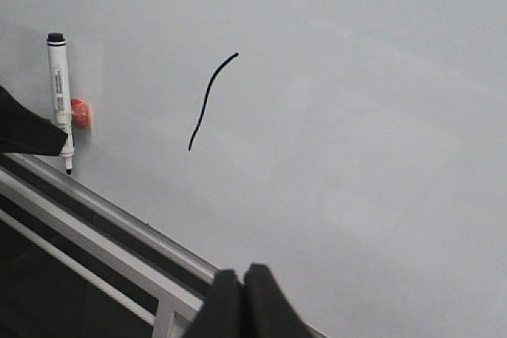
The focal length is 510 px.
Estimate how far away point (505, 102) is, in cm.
29.5
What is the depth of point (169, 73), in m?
0.418
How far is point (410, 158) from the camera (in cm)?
33.5
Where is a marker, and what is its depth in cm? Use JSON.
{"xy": [54, 41], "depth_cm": 44.0}
